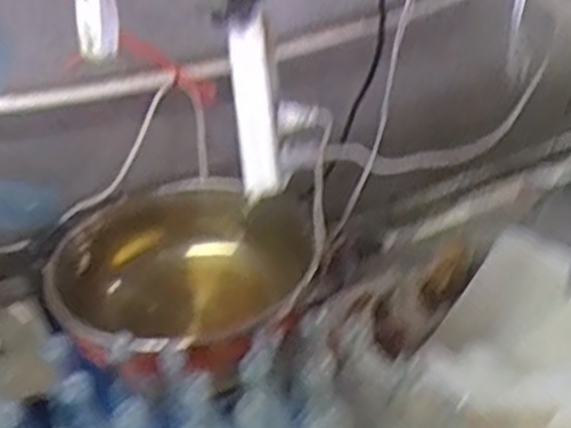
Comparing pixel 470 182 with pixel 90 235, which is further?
pixel 470 182

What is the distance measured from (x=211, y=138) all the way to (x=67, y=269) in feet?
0.920

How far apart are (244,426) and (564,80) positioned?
1.030 meters

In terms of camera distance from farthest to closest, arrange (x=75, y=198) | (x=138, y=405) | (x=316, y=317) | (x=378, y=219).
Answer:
(x=378, y=219)
(x=75, y=198)
(x=316, y=317)
(x=138, y=405)

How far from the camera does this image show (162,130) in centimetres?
107.5

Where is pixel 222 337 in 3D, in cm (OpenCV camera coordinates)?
(-6.9, 13.7, 84.7)

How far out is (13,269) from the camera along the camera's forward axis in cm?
104.3

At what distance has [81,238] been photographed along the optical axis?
3.524ft

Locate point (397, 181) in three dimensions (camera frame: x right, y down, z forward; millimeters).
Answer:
(203, -59, 1384)

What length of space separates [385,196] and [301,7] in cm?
43.3

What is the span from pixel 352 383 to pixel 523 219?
2.192 ft

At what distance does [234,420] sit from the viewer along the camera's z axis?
75.2cm

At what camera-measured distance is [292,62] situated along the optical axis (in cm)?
111.1

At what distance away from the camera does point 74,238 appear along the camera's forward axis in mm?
1068

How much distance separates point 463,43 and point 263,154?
634mm

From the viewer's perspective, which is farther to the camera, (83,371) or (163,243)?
(163,243)

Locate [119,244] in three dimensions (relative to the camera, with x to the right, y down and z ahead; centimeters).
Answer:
(-23.6, 4.3, 108.9)

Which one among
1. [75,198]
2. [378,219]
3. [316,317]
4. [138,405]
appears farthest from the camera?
[378,219]

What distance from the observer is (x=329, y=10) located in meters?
1.124

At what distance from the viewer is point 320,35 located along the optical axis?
112.8 cm

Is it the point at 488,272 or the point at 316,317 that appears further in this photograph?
the point at 488,272

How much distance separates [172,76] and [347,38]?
0.935 ft

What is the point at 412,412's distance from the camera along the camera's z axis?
2.564ft
